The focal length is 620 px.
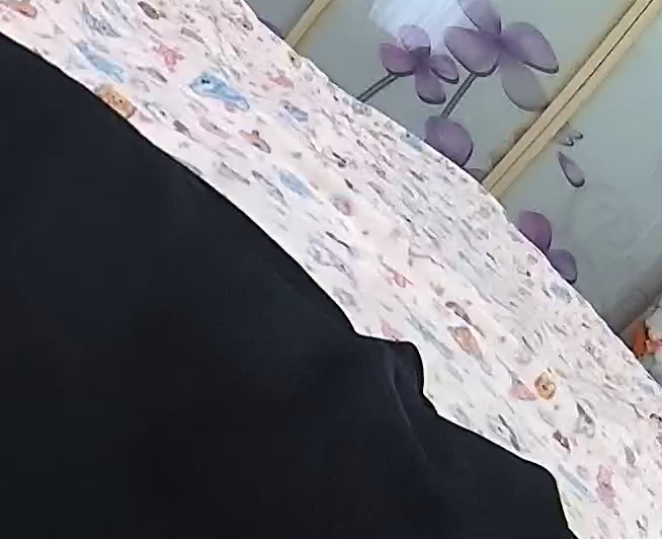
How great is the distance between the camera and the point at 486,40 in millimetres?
2066

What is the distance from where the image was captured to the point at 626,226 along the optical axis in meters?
2.19

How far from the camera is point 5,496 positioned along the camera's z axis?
0.340 feet

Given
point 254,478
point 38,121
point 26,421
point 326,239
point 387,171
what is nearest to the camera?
point 26,421

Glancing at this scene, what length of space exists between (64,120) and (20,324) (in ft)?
0.33

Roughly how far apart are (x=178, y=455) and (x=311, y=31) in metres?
2.16

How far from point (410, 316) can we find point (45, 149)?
0.30 m

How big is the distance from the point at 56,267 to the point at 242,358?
0.200 ft

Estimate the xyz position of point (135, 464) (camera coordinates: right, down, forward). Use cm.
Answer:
(-4.4, 4.4, 13.1)

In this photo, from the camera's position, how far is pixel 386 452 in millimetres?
190

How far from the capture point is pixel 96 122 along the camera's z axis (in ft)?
0.72

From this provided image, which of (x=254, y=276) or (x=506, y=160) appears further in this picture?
(x=506, y=160)

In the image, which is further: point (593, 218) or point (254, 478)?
point (593, 218)

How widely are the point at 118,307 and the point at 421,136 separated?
2.12 meters

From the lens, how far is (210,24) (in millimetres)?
751

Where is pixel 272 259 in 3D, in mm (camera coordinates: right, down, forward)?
(-24, -4, 263)

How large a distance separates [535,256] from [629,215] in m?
1.22

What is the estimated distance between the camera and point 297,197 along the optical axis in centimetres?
46.4

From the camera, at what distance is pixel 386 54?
2.12 m

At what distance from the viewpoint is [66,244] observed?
163 mm

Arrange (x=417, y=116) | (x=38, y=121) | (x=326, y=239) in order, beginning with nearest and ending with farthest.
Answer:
(x=38, y=121) → (x=326, y=239) → (x=417, y=116)

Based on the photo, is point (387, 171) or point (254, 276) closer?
point (254, 276)

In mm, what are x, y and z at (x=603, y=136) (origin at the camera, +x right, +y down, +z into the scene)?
(1025, -514, 2113)
